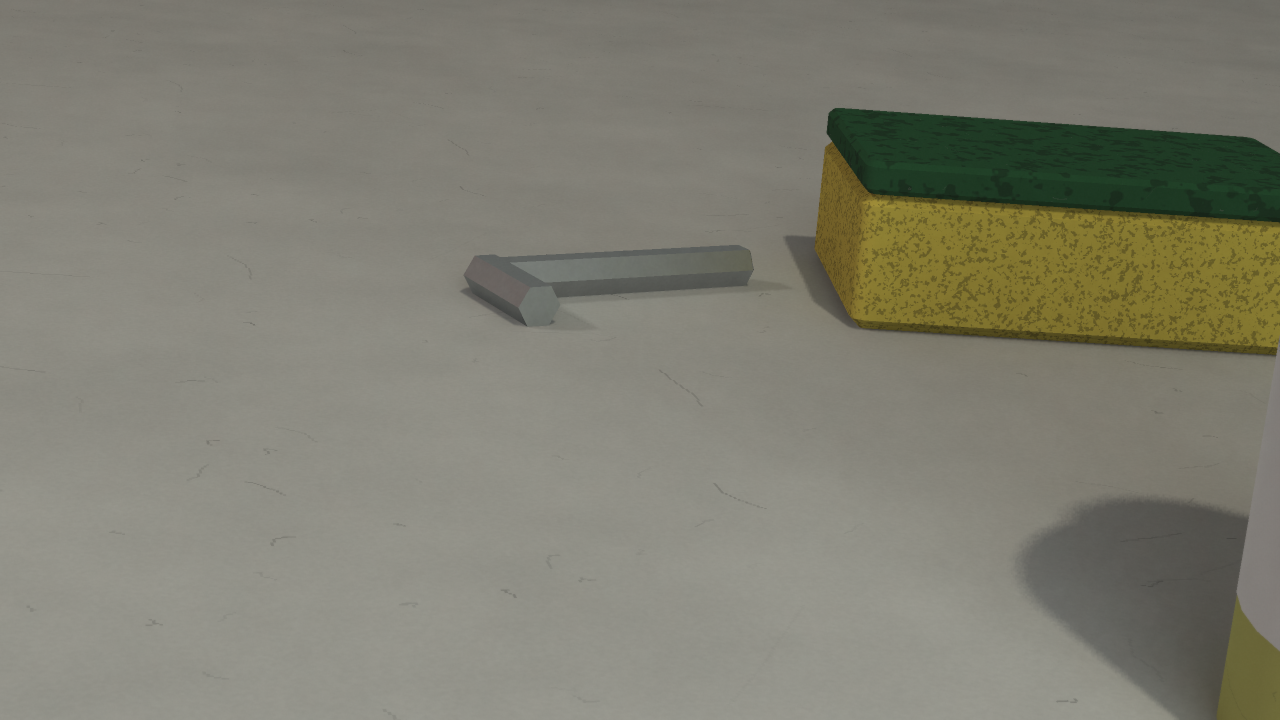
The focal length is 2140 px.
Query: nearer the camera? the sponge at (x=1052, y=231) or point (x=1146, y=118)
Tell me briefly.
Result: I'd say the sponge at (x=1052, y=231).
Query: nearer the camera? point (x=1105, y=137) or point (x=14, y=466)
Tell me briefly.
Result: I'd say point (x=14, y=466).
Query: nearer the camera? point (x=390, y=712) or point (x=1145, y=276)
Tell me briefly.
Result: I'd say point (x=390, y=712).
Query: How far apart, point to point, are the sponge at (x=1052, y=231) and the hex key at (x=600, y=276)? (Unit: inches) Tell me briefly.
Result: Close to 3.2 inches.
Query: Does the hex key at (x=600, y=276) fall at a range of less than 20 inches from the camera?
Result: Yep.
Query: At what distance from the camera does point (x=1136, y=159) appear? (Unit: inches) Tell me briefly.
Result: That's 15.8 inches.
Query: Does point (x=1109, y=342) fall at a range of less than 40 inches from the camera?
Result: Yep.
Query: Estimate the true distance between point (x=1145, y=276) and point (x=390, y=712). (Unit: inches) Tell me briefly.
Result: Estimated: 8.1 inches.
